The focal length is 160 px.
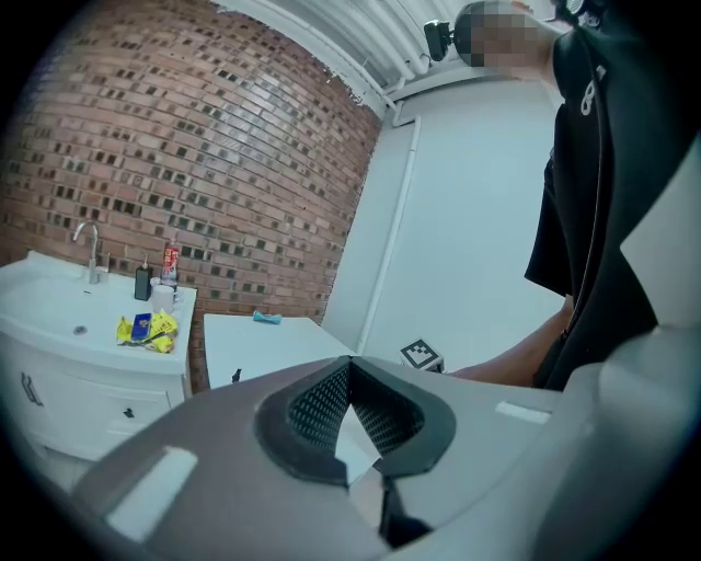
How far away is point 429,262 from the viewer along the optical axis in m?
0.79

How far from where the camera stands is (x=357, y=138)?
1045mm

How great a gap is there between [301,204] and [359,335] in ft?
2.87

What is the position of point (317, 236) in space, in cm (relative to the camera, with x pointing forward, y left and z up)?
(104.0, 22.3, 27.2)

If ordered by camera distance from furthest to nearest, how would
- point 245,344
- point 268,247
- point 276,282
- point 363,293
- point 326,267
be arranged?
point 326,267
point 363,293
point 276,282
point 268,247
point 245,344

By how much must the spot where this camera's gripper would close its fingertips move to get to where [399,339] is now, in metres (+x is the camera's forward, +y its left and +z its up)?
(0.715, -0.242, -0.269)

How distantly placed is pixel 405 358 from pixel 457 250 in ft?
2.15

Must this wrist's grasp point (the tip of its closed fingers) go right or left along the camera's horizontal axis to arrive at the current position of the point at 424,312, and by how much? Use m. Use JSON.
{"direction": "right", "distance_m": 0.348}

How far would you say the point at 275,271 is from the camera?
906 mm

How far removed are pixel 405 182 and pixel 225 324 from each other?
1.23 metres

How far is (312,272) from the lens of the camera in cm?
108.3

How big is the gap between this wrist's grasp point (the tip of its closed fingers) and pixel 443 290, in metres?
0.74

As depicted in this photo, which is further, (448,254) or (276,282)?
(276,282)

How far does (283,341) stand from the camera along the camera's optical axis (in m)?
0.66

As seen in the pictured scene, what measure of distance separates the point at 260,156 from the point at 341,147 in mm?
573

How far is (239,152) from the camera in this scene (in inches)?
23.68

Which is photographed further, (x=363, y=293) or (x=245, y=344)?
(x=363, y=293)

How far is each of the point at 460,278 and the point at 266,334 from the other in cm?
90.0

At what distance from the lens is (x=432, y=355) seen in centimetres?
25.3

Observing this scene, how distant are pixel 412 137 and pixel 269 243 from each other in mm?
1210

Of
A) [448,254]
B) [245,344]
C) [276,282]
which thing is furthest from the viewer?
[276,282]

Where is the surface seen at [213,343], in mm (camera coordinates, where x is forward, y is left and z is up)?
(450, 476, -226)

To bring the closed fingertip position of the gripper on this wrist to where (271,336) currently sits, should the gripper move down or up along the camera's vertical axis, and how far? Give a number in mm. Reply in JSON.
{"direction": "down", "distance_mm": 202}

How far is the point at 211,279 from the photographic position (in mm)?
675

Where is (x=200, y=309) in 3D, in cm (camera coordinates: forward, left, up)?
(65.8, 75.8, -15.9)

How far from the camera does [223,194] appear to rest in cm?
62.0

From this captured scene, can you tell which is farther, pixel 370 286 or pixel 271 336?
pixel 370 286
